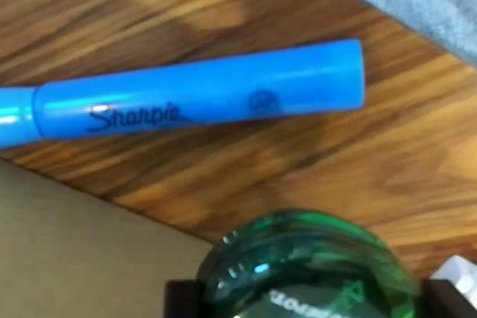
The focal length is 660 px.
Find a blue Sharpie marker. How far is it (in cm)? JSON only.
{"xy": [294, 80], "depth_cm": 17.6}
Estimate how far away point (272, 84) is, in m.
0.177
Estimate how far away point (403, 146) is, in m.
0.200
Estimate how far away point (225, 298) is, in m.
0.150
